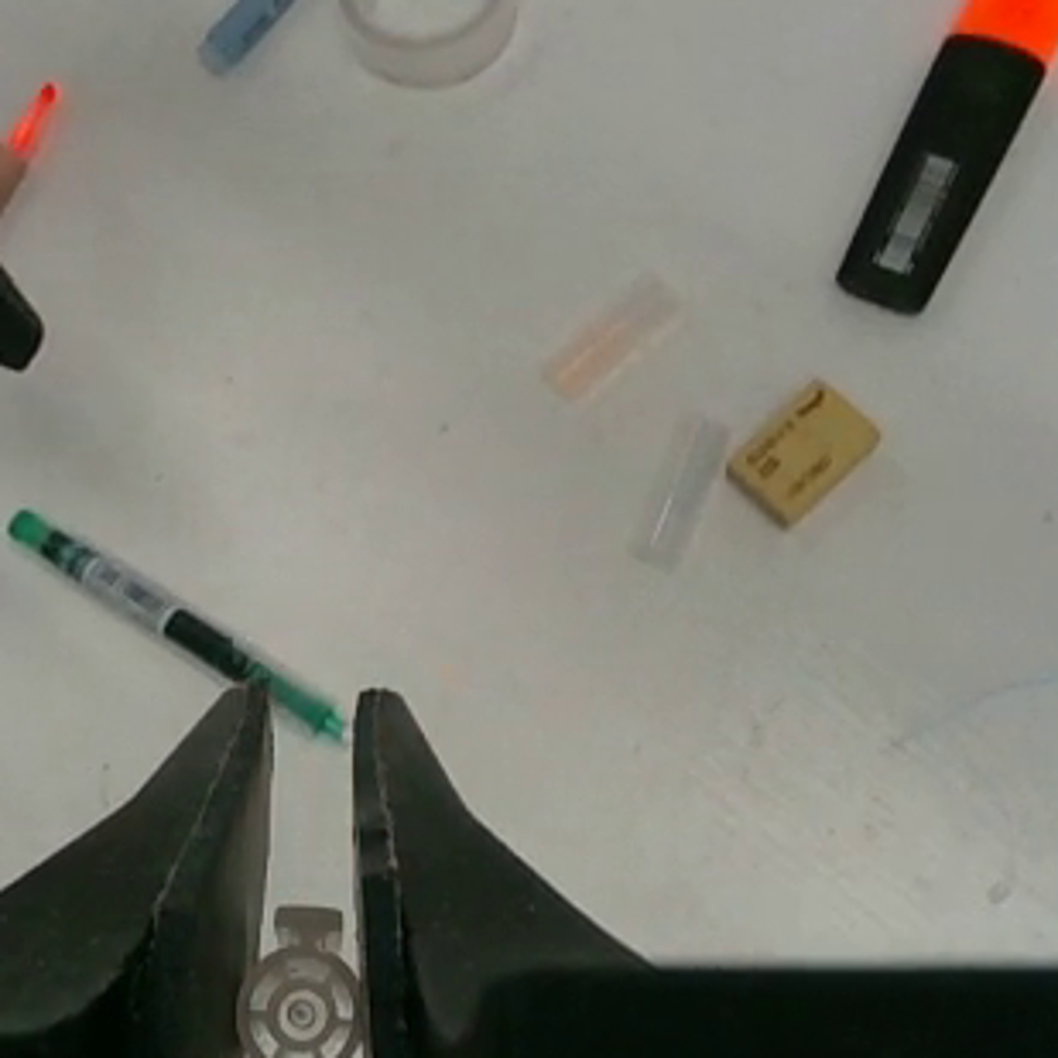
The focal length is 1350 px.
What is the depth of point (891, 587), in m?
0.335
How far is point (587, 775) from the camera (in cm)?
34.0
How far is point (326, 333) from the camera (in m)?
0.386
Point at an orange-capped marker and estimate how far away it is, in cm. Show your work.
Position in the image: (1022, 8)
Opposite edges: (919, 101), (1008, 145)
Span in pixels = sqrt((1008 - 919)^2 + (145 - 101)^2) = 99 px
Physical span: about 2.5 cm
Distance from the camera = focal length * physical span / span in pixels = 1350 * 2.5 / 99 = 34.1 cm
